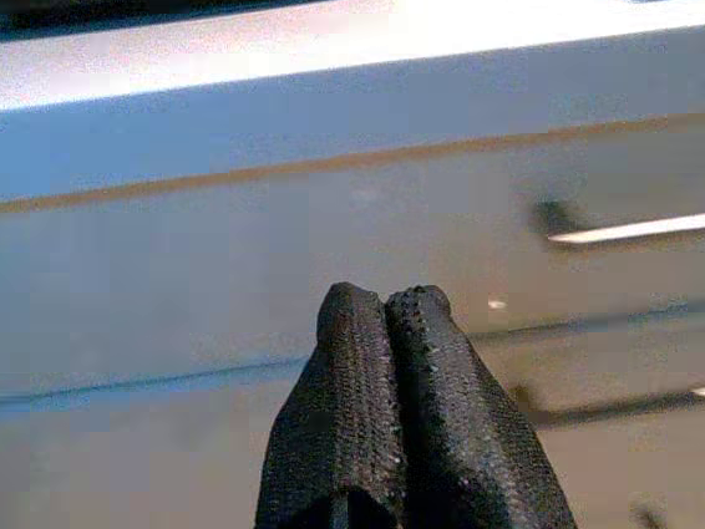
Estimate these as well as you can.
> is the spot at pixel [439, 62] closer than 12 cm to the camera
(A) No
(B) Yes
A
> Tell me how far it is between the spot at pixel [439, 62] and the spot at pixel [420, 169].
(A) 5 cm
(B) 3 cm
A
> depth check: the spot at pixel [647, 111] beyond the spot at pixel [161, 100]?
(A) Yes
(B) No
A
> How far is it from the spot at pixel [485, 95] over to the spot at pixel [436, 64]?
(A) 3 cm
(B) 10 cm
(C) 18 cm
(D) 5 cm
A
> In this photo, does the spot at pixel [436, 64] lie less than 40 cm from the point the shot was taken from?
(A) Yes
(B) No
A
